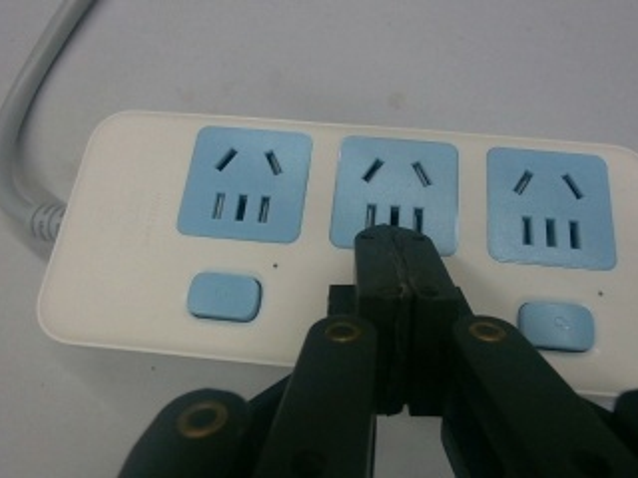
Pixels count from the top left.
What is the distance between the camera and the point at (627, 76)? 160 mm
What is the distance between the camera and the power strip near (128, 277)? 118 mm
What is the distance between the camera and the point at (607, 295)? 106 mm
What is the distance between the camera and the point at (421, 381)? 75 mm
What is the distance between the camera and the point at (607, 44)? 165 mm
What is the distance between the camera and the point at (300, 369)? 64 mm
